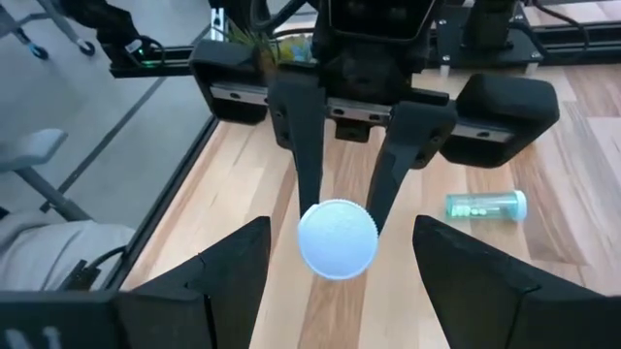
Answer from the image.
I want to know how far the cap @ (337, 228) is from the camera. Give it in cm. That's 10.2 cm.
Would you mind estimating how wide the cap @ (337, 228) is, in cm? About 2.6 cm.
